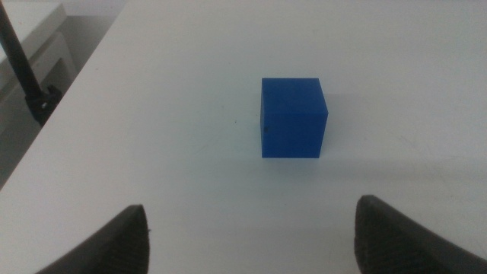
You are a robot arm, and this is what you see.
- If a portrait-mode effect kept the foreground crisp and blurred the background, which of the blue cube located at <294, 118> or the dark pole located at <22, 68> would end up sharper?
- The blue cube
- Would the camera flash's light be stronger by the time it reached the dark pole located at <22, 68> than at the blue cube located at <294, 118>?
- No
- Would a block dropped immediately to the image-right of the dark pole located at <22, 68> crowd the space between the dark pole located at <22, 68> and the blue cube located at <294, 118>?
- Yes
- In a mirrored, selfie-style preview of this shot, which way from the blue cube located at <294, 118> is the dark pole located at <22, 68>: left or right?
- Right
